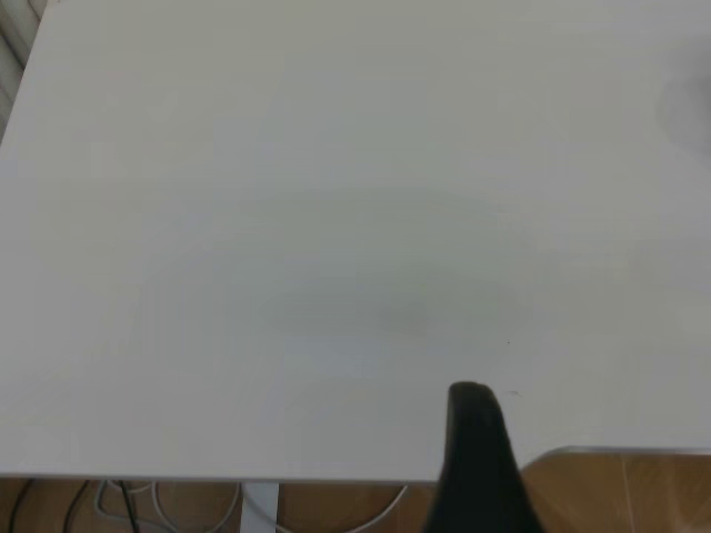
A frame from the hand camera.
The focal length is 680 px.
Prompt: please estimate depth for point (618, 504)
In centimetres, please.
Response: Approximately 107.1cm.

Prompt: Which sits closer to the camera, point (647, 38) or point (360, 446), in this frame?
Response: Point (360, 446).

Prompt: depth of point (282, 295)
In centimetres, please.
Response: Approximately 51.9cm.

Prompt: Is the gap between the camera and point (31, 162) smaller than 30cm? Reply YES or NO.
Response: NO.

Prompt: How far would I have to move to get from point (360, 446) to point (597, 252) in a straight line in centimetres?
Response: Approximately 23.6cm.

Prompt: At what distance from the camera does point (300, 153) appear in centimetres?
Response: Approximately 57.7cm.

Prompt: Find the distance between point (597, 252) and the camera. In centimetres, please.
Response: Approximately 52.9cm.

